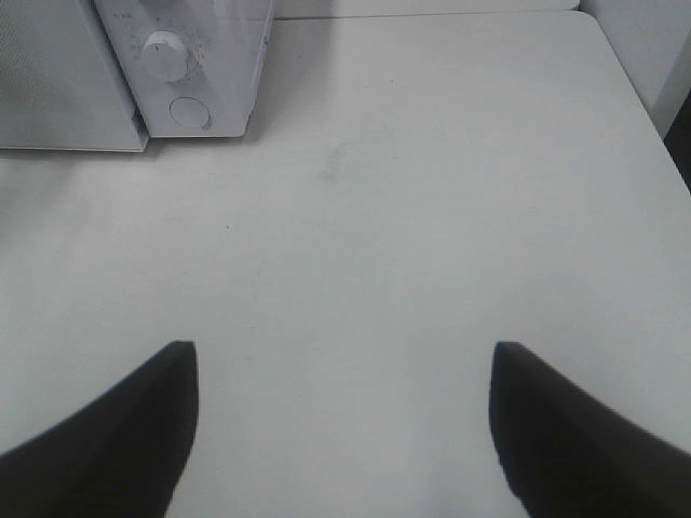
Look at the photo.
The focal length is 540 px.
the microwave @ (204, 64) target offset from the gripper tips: Left by 11.1 cm, up by 4.6 cm and forward by 37.9 cm.
